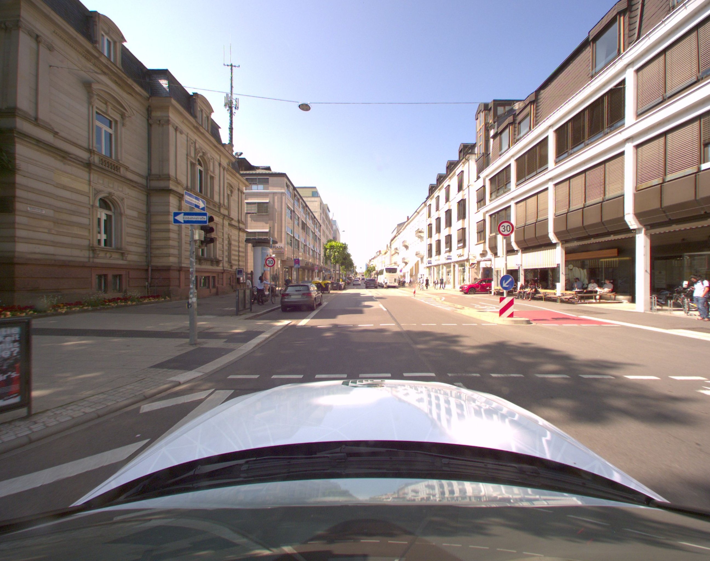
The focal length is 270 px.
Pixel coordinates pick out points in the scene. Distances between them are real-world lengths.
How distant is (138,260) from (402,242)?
5512 centimetres

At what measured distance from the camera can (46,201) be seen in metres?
10.8

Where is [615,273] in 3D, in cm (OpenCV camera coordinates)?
(1541, -31, 1604)

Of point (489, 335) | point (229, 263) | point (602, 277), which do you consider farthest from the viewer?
point (229, 263)

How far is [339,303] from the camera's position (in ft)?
57.4

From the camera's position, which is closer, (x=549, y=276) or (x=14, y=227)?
(x=14, y=227)

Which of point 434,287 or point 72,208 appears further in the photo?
point 434,287

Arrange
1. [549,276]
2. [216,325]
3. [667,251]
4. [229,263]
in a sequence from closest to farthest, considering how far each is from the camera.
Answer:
[216,325] → [667,251] → [549,276] → [229,263]

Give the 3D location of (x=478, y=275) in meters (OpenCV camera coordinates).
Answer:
(12.67, -0.34, 28.51)

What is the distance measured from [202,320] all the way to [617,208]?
1852 cm

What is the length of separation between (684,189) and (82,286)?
2516cm

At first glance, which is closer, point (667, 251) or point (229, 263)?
point (667, 251)

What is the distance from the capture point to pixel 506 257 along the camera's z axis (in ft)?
73.8

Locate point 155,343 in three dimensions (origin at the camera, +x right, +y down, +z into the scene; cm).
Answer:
(-479, 149, 625)

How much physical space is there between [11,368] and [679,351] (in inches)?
434

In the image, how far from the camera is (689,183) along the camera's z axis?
9.72 metres

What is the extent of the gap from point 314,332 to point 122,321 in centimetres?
674

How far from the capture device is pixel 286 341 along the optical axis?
6.77 metres

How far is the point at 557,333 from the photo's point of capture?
747 centimetres

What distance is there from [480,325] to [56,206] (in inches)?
693

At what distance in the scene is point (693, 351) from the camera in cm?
573

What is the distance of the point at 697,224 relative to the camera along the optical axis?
9.87 m

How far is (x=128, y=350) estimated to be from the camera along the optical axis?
5656 millimetres
